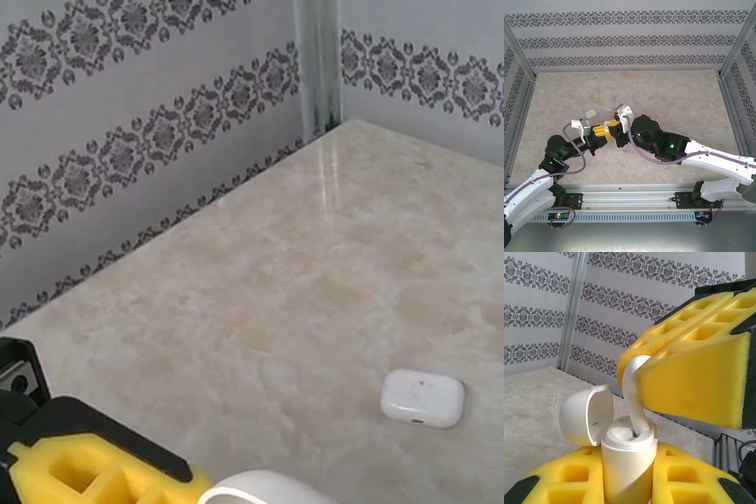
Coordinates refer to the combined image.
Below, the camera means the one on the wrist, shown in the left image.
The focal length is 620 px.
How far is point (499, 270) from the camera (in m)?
0.569
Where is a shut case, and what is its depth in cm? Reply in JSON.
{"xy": [421, 398], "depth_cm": 45.9}
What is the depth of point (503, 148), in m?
0.687
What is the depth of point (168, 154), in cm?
73.9
